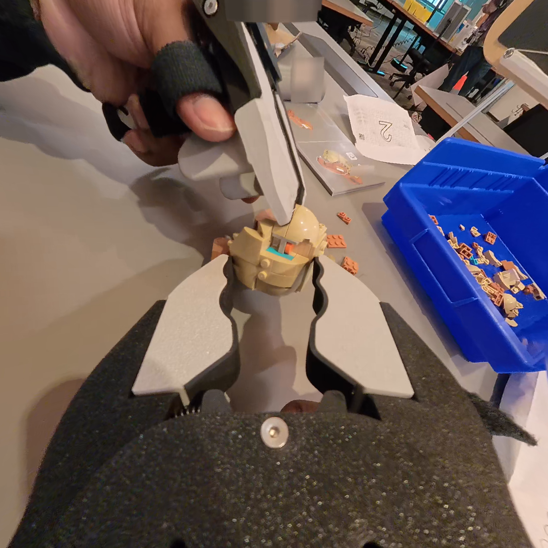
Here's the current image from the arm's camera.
Q: Between point (436, 301) and point (197, 114), which is nearer the lens?
A: point (197, 114)
Q: Between point (182, 498) and point (410, 99), which is nearer the lens?
A: point (182, 498)
Q: Between point (209, 273) and point (142, 321), which is nearer the lens?
A: point (142, 321)
Q: Is the separation between point (481, 376) and the camera under 4 inches? (Y/N)
A: N
